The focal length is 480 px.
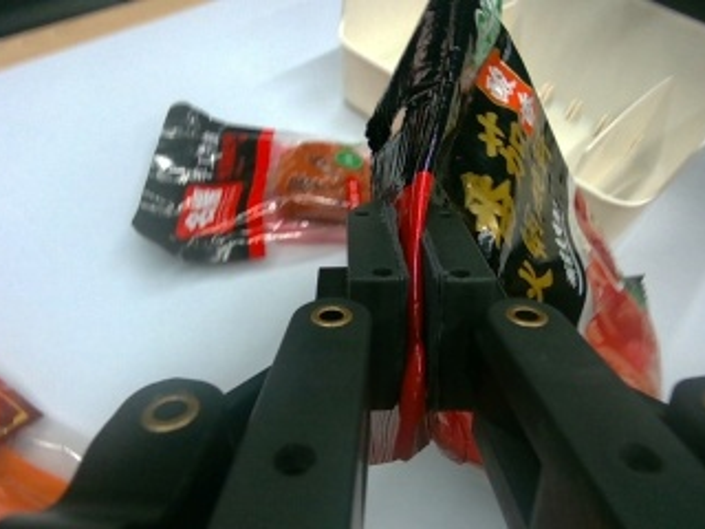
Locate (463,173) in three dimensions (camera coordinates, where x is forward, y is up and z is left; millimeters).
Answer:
(128, 25, -30)

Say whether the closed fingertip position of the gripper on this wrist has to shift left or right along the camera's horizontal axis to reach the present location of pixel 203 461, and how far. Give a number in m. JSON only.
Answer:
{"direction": "left", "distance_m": 0.025}

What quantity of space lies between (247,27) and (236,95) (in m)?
0.102

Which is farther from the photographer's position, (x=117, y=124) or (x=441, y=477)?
(x=117, y=124)

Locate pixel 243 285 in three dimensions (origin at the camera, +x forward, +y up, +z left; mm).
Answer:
(250, -11, 56)

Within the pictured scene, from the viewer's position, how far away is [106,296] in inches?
9.42

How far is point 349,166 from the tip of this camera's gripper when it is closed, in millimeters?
180

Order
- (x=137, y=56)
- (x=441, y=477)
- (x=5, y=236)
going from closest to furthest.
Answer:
(x=441, y=477), (x=5, y=236), (x=137, y=56)

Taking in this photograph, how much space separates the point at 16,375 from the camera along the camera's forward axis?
8.31 inches

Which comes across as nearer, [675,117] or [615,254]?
[615,254]

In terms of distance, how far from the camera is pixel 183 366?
0.722 ft

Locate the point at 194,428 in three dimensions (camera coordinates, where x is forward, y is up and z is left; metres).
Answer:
(0.058, -0.020, 0.019)

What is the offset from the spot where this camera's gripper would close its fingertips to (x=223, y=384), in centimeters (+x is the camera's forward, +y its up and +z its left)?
(10.9, -5.8, 6.6)

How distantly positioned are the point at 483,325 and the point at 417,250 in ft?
0.085

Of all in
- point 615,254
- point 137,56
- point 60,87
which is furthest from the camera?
point 137,56

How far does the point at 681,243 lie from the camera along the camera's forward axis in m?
0.298

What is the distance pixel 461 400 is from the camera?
87 mm

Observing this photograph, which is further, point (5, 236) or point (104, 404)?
point (5, 236)

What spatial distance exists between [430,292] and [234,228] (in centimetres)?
18.1

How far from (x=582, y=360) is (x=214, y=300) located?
0.673 feet

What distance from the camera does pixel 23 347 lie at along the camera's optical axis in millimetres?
219

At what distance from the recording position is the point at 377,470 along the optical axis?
0.653 feet

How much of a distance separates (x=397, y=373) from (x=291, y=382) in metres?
0.031

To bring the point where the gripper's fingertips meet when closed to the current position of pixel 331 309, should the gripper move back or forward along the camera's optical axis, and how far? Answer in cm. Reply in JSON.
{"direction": "back", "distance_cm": 3.0}

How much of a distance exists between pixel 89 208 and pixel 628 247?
1.056 ft

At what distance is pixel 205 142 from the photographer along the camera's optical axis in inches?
11.87

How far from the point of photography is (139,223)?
239 millimetres
